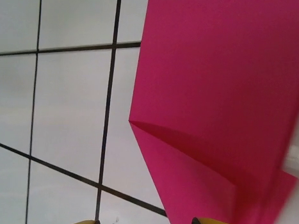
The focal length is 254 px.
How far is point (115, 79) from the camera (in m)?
0.174
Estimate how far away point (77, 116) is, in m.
0.200
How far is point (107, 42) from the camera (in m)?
0.178
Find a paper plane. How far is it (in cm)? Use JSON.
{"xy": [224, 91], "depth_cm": 12.6}
